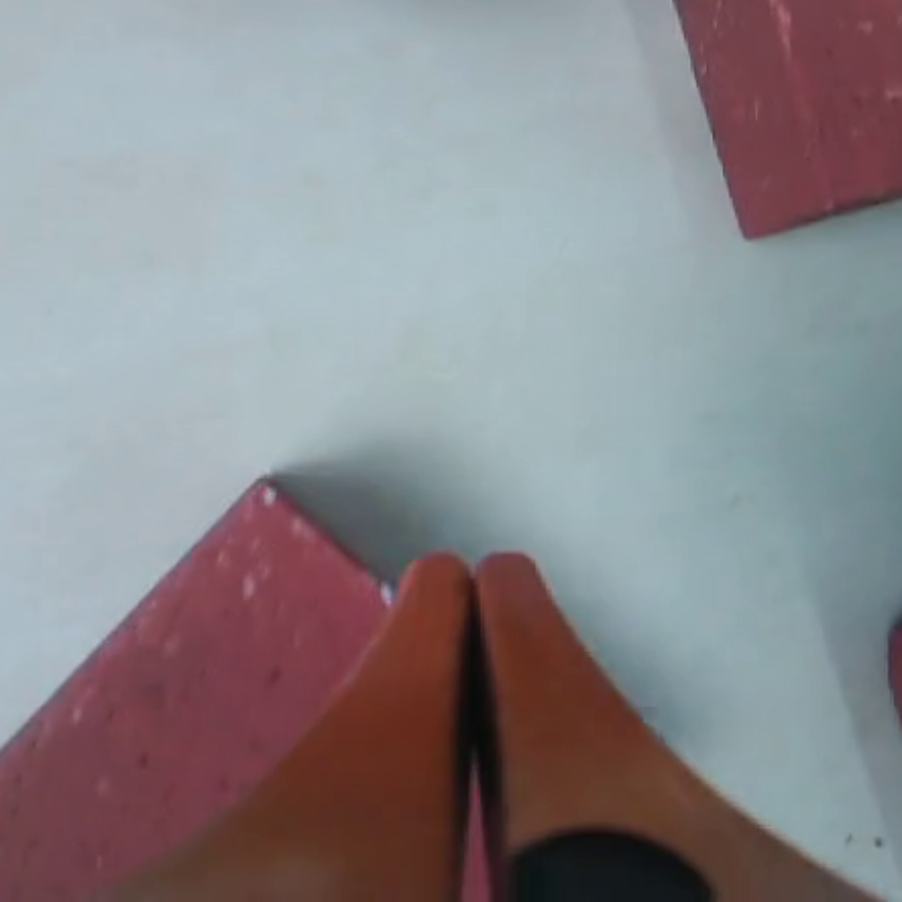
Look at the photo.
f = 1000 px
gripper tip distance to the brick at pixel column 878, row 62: 21 cm.
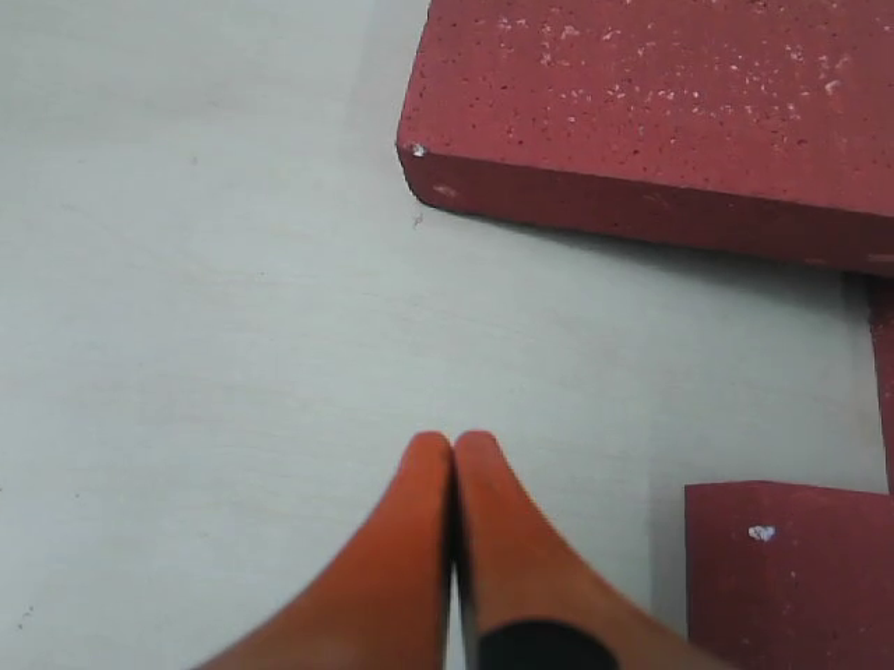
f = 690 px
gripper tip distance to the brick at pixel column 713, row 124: 19 cm.
